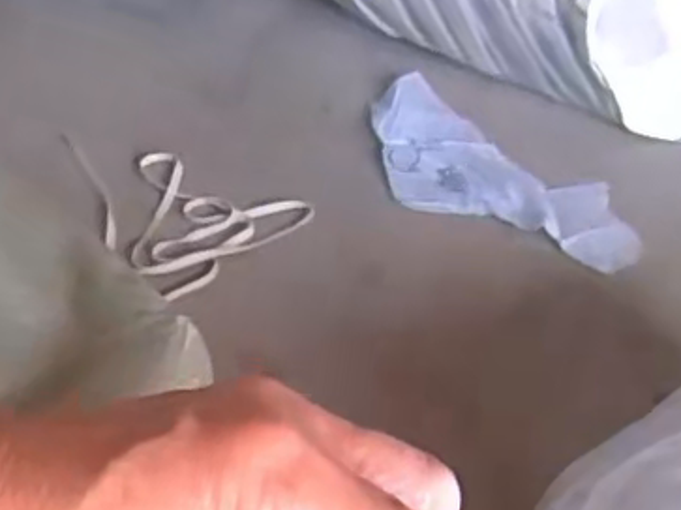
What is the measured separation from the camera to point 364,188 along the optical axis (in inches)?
38.41

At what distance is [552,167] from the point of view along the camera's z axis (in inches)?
40.90

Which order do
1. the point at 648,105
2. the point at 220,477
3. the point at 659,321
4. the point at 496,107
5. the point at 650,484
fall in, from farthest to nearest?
1. the point at 496,107
2. the point at 648,105
3. the point at 659,321
4. the point at 650,484
5. the point at 220,477

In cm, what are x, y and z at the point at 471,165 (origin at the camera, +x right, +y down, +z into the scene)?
(11.7, -7.9, 95.5)

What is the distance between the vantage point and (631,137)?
38.37 inches

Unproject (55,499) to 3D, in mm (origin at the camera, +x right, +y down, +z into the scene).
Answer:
(-49, 42, 189)

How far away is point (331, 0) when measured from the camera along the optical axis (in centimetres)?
109.3

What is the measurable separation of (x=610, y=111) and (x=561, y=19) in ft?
0.316

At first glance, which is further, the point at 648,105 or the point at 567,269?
the point at 648,105

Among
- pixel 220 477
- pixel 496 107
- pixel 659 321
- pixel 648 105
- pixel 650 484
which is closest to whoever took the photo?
pixel 220 477

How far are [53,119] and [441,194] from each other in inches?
15.14

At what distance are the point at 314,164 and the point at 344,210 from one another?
7.2 centimetres

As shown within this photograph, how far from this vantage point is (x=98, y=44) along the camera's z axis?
1124mm

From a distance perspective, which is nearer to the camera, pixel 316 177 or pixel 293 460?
pixel 293 460

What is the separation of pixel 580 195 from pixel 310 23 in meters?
0.352

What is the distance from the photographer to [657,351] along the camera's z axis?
80.5 cm

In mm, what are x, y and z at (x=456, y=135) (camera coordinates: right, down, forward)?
(107, -109, 983)

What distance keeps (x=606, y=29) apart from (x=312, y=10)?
32.9cm

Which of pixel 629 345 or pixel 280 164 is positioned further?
pixel 280 164

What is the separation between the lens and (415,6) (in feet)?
3.371

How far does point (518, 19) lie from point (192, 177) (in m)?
0.327

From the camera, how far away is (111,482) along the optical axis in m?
0.191

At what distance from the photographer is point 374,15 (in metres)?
1.071
